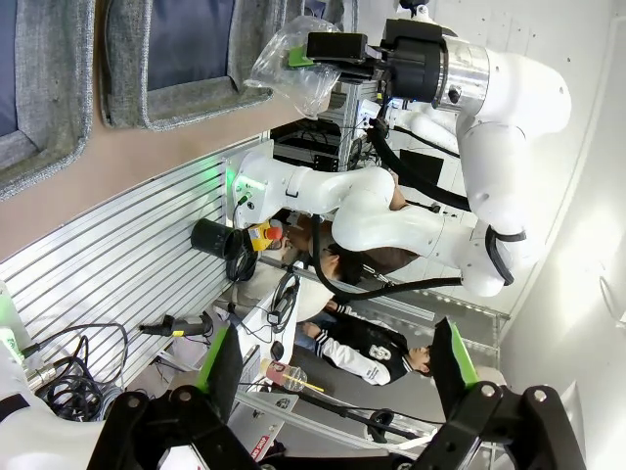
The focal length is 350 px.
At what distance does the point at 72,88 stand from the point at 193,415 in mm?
286

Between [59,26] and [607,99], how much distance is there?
369.7 cm

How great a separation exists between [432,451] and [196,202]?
2.612 ft

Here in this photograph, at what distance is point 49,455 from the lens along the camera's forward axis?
0.733ft

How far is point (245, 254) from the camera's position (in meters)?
1.051

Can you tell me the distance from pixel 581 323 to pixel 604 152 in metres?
1.470

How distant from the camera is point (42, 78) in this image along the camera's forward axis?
23.3 centimetres

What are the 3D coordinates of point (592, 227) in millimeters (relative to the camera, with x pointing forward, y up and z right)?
(2332, 107, 2303)

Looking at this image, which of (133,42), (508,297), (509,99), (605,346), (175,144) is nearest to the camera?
(133,42)

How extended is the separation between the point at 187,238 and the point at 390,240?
1.549 ft

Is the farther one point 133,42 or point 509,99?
point 509,99

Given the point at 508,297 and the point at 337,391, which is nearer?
the point at 337,391

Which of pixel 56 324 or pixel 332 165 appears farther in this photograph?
pixel 332 165

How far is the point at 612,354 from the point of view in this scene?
161.0 centimetres

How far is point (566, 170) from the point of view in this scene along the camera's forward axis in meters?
2.850

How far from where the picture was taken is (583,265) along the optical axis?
237.4 centimetres

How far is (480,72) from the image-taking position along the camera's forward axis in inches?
12.78

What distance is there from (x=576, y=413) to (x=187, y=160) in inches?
106.21

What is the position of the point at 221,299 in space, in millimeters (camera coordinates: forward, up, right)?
(1063, -182, -295)

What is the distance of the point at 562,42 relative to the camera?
2350 mm

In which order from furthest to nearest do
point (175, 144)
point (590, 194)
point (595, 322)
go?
point (590, 194) > point (595, 322) > point (175, 144)

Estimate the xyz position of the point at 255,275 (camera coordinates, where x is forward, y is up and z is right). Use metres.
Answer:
(1.184, -0.119, -0.206)

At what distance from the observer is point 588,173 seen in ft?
8.471
